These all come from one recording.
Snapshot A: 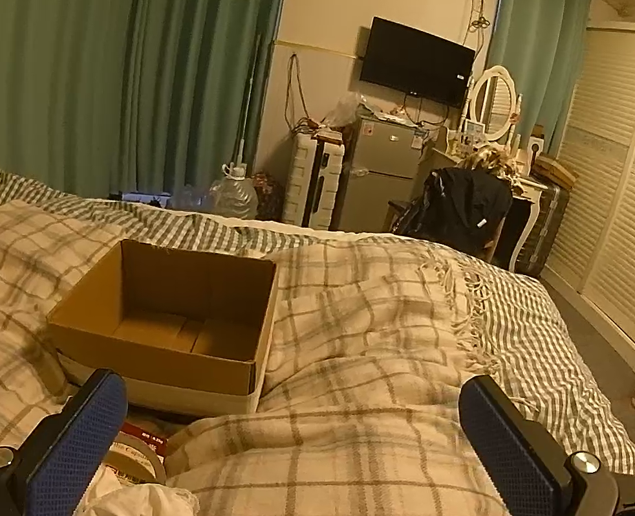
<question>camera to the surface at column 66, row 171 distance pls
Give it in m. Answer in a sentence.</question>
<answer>It's about 1.62 metres away.</answer>
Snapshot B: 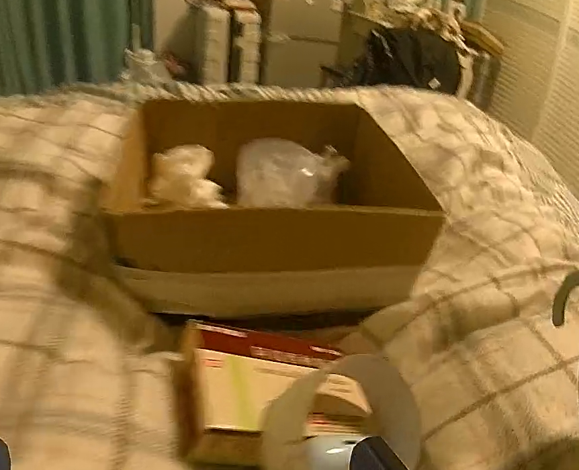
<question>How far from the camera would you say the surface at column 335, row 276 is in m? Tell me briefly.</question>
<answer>Depth: 0.27 metres.</answer>
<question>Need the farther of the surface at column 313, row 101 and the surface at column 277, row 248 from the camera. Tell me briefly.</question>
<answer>The surface at column 313, row 101, by depth.</answer>
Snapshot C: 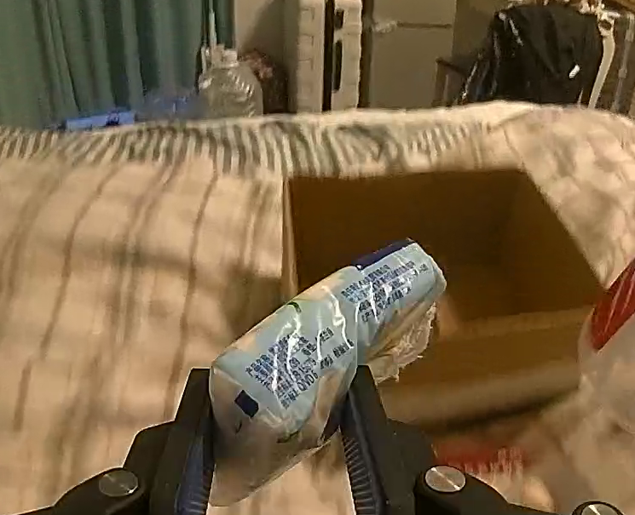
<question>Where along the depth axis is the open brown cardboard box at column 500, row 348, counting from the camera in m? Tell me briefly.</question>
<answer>Close to 0.31 metres.</answer>
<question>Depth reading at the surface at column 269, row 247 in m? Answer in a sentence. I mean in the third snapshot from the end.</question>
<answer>It's roughly 0.74 metres from the lens.</answer>
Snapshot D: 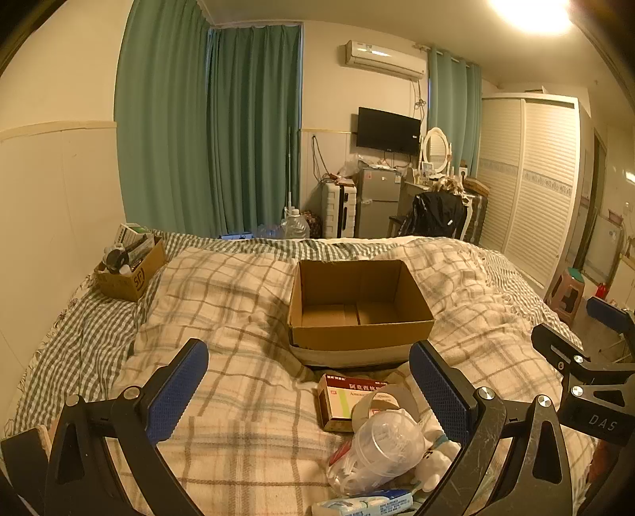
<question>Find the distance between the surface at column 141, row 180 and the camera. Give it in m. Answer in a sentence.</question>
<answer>It's roughly 0.98 metres from the lens.</answer>
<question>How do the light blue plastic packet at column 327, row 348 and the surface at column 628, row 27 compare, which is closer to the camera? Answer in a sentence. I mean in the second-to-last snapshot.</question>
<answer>The light blue plastic packet at column 327, row 348 is closest.</answer>
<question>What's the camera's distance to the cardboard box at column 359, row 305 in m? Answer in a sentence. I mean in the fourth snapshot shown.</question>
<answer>It's roughly 0.51 metres from the lens.</answer>
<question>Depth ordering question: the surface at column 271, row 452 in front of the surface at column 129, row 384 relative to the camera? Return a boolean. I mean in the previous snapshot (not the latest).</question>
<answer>True</answer>
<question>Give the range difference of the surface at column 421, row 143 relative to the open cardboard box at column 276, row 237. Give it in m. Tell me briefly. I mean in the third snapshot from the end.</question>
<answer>About 0.25 metres.</answer>
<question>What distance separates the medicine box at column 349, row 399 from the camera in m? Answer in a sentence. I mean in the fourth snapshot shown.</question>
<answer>It's about 0.27 metres away.</answer>
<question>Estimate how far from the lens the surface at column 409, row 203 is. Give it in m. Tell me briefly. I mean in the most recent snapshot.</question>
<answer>Depth: 2.21 metres.</answer>
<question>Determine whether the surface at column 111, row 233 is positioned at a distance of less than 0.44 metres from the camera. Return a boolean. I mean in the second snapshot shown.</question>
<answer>True</answer>
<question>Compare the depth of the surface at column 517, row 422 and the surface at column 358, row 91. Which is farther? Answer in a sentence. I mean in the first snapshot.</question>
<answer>It would be the surface at column 358, row 91.</answer>
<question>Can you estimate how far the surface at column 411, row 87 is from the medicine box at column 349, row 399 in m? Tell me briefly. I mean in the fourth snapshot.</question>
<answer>Estimated: 2.96 metres.</answer>
